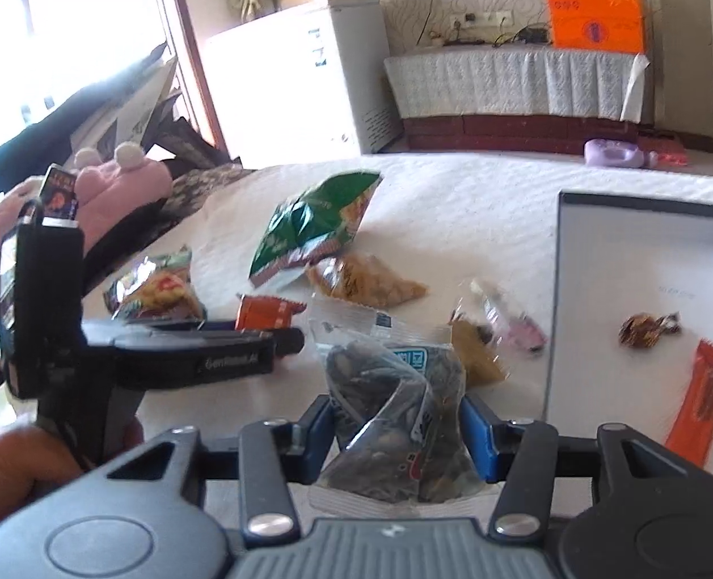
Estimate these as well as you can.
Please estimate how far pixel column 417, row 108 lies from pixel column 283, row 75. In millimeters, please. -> 714 mm
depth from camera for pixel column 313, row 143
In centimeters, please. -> 213.1 cm
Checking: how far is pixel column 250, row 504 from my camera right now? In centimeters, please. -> 6.1 cm
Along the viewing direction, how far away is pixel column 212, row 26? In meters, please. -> 2.158 m
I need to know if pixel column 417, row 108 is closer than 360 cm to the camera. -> yes
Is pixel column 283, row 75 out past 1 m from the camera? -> yes
